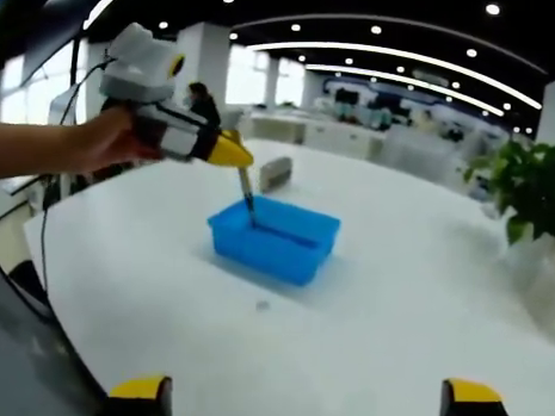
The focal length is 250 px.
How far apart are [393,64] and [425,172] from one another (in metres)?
4.270

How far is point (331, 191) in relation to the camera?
65.8 cm

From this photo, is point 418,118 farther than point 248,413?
Yes

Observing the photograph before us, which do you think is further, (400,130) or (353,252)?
(400,130)

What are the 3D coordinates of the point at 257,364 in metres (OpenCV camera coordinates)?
(-0.023, 0.146, 0.205)

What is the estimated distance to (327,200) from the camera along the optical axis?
23.23 inches

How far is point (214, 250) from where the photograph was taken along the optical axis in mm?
376

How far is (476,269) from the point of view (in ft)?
1.224

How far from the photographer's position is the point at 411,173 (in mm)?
1439

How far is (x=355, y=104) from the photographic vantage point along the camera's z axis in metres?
4.849

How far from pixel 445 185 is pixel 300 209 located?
1330mm

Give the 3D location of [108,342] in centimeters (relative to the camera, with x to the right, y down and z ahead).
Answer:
(-19.4, 13.4, 20.3)

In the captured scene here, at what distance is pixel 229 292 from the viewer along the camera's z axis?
0.296 metres

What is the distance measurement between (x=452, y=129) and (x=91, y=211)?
5.457m

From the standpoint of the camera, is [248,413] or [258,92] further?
[258,92]

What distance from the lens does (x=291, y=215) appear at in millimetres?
419

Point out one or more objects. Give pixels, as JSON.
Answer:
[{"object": "container", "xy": [278, 241]}, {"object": "tweezers", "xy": [247, 192]}]

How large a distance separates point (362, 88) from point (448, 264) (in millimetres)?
5326
